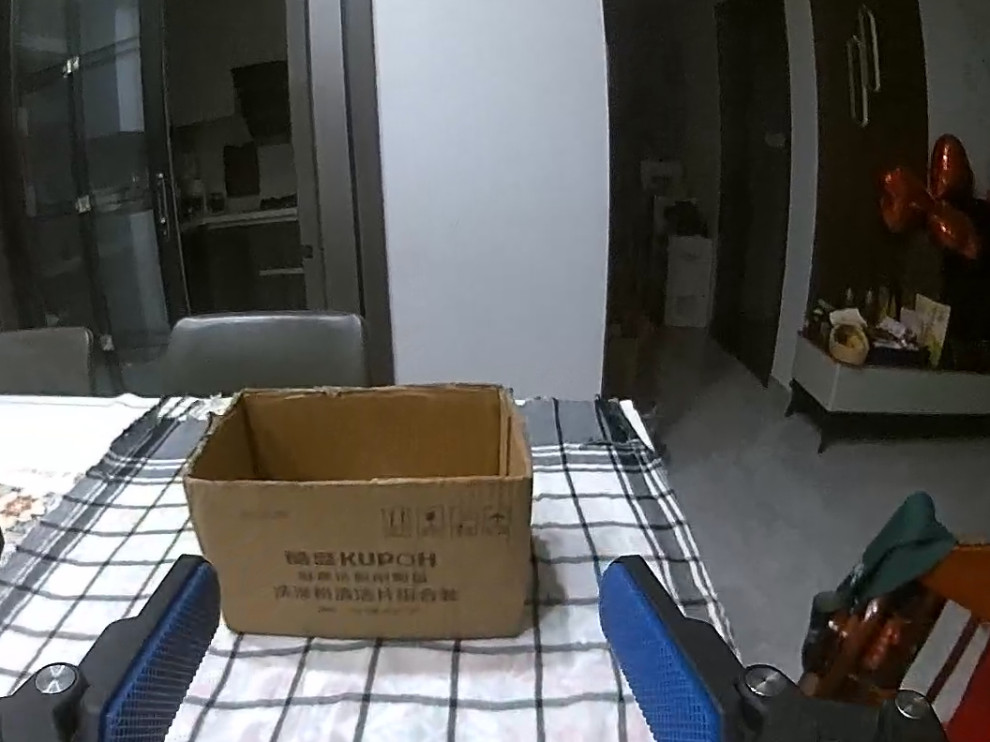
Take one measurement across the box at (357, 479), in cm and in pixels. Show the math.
Real size ≈ 20.5 cm
Opposite edges: (356, 389), (361, 637)
Apparent size = √((361 - 356)² + (637 - 389)²) = 248 px
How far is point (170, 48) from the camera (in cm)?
317.0
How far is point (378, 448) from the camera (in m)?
0.510
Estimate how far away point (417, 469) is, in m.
0.518
